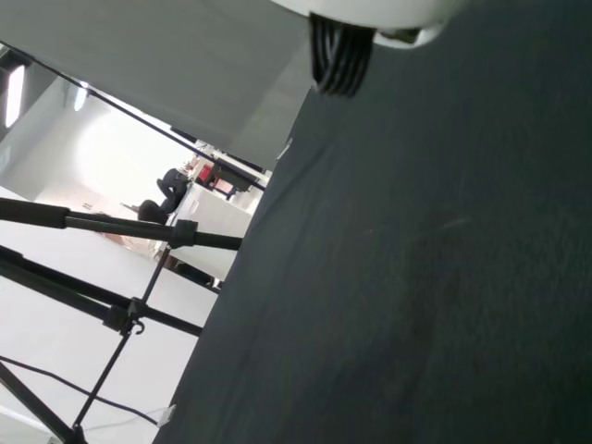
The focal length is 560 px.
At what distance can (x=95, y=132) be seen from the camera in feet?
24.342

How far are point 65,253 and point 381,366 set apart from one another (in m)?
2.174

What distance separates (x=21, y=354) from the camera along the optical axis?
6.257 feet

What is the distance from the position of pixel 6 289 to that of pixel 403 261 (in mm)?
2052

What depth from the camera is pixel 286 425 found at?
312mm

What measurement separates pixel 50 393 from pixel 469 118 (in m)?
1.896

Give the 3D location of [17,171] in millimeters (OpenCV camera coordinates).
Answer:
(-3538, -647, 7174)

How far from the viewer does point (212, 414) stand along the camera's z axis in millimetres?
462

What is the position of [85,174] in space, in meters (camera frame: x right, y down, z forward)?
(-2.755, -0.630, 7.359)

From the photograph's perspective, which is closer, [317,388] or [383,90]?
[317,388]

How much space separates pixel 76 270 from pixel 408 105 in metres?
2.020

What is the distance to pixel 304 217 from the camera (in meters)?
0.525

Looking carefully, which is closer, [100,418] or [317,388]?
[317,388]

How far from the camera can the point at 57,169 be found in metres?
7.293

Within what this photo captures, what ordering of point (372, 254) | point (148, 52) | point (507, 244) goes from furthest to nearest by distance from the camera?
point (148, 52) > point (372, 254) > point (507, 244)

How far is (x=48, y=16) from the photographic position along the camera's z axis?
1.760m

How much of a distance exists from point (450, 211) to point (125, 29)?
1732 mm

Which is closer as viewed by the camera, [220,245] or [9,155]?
[220,245]

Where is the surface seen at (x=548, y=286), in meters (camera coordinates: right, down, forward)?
(0.079, 0.020, 0.181)

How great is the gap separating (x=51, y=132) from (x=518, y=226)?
25.897ft

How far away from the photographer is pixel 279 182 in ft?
2.458

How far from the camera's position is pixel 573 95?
0.225 metres

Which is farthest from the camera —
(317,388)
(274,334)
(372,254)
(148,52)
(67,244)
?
(67,244)
